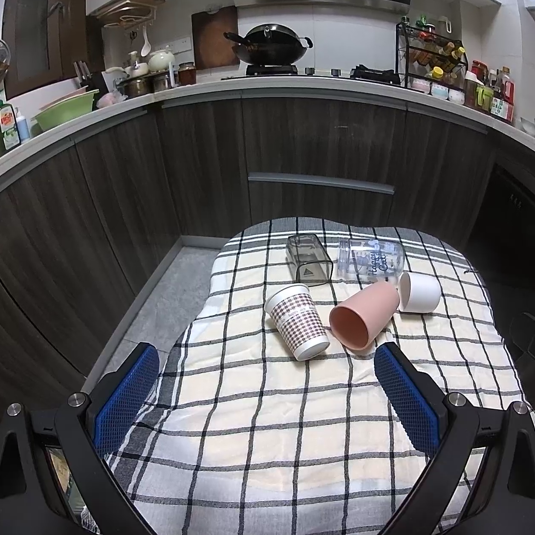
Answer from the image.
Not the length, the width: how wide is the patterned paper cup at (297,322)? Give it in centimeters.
I'd say 5.9 cm.

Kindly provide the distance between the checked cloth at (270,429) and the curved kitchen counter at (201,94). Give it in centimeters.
It comes to 101.2 cm.

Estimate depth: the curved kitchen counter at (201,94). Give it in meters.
Estimated at 0.788 m.

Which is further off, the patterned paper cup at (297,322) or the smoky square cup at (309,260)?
The smoky square cup, I'd say.

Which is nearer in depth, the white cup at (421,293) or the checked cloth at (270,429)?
The checked cloth is the nearer one.

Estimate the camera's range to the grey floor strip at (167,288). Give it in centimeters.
It's about 112.3 cm away.

